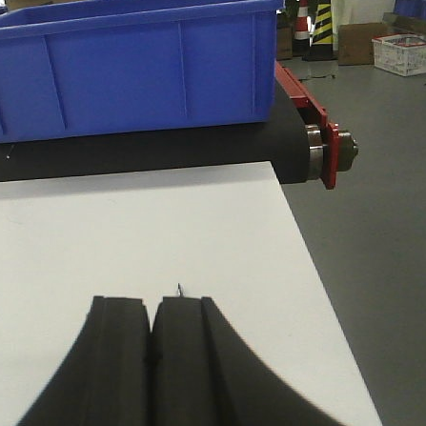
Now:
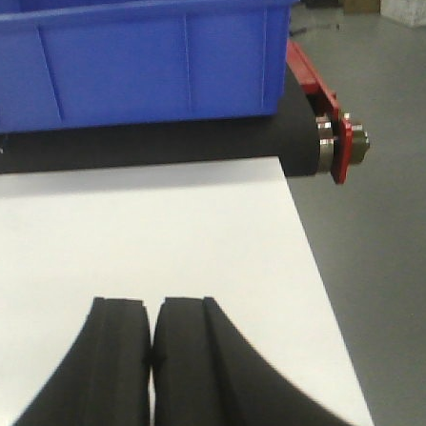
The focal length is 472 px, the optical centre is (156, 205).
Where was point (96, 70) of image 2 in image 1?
[98, 78]
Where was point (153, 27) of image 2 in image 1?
[151, 37]
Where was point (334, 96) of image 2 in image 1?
[323, 109]
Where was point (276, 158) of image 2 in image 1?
[269, 163]
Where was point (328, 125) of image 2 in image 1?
[317, 132]
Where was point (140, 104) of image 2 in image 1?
[139, 111]
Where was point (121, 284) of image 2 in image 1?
[119, 261]
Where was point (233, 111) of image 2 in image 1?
[226, 117]
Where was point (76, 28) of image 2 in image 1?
[80, 39]
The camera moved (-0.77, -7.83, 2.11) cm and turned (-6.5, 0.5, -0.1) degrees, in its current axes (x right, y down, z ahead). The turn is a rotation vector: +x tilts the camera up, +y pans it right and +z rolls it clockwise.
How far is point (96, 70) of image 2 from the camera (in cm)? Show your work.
Same point in image 1: (98, 78)
Lens distortion: small
Without the rotation = (98, 78) rotated by (6.5, -0.5, 0.1) degrees = (92, 18)
Disparity in y = 18 - 70 = -52 px
Pixels from centre = 18 - 205 = -187 px
Depth = (focal length * move down - pixels from centre * move ahead) / disparity = (472 * (-7.83) - (-187) * 2.11) / (-52) = (-3695.76 - (-394.57)) / (-52) = -3301.19 / (-52) = 63.5 cm
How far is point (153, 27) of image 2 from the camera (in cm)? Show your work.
Same point in image 1: (151, 37)
Lens distortion: small
Without the rotation = (151, 37) rotated by (6.5, -0.5, 0.1) degrees = (147, -26)
Disparity in y = -26 - 27 = -53 px
Pixels from centre = -26 - 205 = -231 px
Depth = (focal length * move down - pixels from centre * move ahead) / disparity = (472 * (-7.83) - (-231) * 2.11) / (-53) = (-3695.76 - (-487.41)) / (-53) = -3208.35 / (-53) = 60.5 cm
